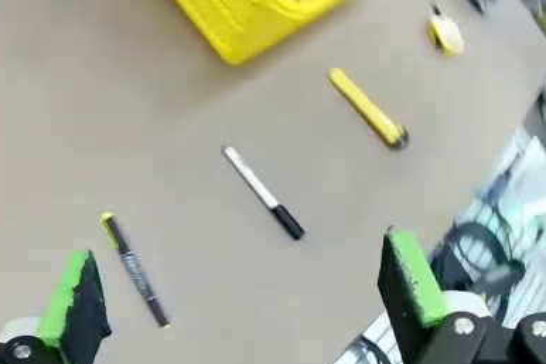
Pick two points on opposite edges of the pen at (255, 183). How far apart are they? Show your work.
True size ≈ 13.9 cm
Endpoints: (225, 146), (300, 237)
Size in pixels = sqrt((300 - 225)^2 + (237 - 146)^2) = 118 px
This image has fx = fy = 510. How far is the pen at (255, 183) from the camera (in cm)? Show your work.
Depth = focal length * true size / size in pixels = 510 * 13.9 / 118 = 60.1 cm
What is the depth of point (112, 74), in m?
0.59
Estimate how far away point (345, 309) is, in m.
0.58
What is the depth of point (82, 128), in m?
0.55
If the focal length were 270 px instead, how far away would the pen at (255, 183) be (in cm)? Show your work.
Depth = focal length * true size / size in pixels = 270 * 13.9 / 118 = 31.8 cm
